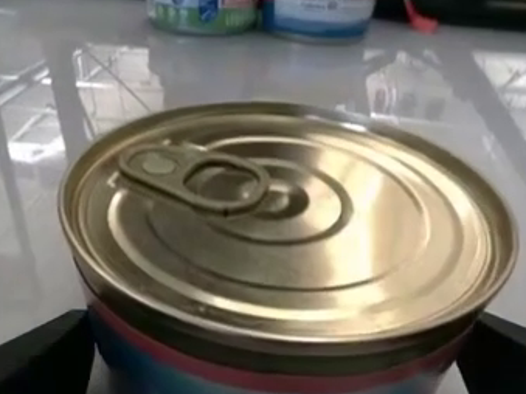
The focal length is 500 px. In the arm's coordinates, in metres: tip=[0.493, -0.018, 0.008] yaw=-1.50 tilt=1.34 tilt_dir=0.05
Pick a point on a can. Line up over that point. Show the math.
Can: pixel (290, 269)
Where the gripper would land: (277, 330)
Gap right in the image ≈ -0.002 m
Gap up in the image ≈ -0.016 m, after correcting for the viewing angle (in raw pixels, the point is above the landing spot)
Image right, in the arm's axes = (cos(yaw), sin(yaw)) = (cos(-1.50), sin(-1.50)) = (0.071, -0.997)
Image up, in the arm's axes = (-sin(yaw), cos(yaw)) = (0.997, 0.071)
Move = gap right * image right + gap up * image up = -0.002 * (0.071, -0.997) + (-0.016) * (0.997, 0.071) = (-0.016, 0.001) m
Target = tip + move = (0.493, -0.018) + (-0.016, 0.001) = (0.477, -0.017) m
Distance to move = sqrt((-0.016)^2 + 0.001^2) = 0.016 m
Already lined up (within 0.02 m)? 0.016 < 0.02, so yes
